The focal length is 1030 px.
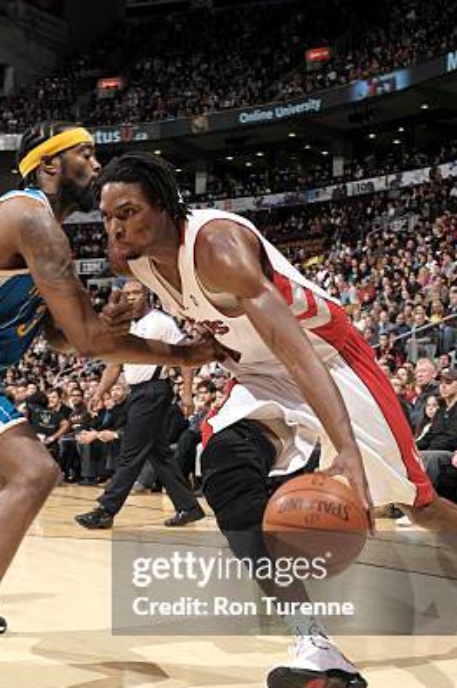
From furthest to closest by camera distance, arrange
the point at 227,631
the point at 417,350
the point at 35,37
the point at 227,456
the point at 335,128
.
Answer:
the point at 35,37, the point at 335,128, the point at 417,350, the point at 227,631, the point at 227,456

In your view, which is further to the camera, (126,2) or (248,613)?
(126,2)

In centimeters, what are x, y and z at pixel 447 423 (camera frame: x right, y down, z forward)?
(161, 58, 762)

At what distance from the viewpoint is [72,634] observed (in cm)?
370

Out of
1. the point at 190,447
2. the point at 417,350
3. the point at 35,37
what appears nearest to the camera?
the point at 190,447

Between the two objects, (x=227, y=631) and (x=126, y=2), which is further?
(x=126, y=2)

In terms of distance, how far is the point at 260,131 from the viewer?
2910 centimetres

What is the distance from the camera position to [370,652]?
3483 mm

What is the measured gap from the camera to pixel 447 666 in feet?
10.7

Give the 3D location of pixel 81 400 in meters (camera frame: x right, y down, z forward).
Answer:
(-1.62, 0.62, 11.33)

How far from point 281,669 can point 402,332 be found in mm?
10730

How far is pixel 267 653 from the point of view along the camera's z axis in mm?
3462

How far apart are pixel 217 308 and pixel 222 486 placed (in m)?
0.59

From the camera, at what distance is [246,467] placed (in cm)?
306

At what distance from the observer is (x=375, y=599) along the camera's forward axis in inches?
173

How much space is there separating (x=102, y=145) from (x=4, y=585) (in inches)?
1059

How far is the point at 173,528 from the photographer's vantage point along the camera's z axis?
22.4 ft

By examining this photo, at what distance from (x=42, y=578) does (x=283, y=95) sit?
78.3 ft

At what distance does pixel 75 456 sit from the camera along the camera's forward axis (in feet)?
35.9

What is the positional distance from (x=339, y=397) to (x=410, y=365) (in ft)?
26.6

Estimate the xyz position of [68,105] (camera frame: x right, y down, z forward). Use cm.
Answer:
(-510, -758, 3333)

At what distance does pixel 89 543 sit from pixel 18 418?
3297mm

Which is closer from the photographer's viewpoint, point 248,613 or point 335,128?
point 248,613
